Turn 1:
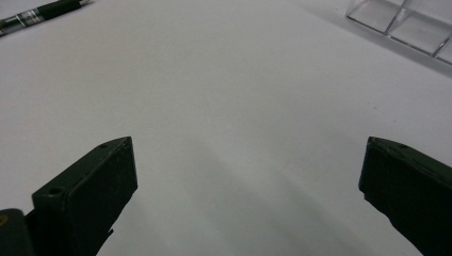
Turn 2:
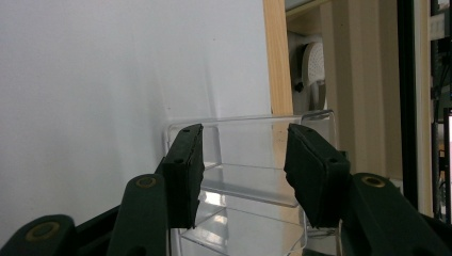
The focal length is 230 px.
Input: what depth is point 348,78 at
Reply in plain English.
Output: The camera is 119.3 centimetres from point 348,78.
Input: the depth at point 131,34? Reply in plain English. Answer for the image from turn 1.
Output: Approximately 21.8 centimetres.
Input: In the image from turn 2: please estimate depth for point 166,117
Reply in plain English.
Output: Looks like 17.5 centimetres.
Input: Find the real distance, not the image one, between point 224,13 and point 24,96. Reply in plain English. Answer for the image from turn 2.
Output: That's roughly 17.5 centimetres.
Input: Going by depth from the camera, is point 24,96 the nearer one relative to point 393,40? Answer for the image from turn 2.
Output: yep
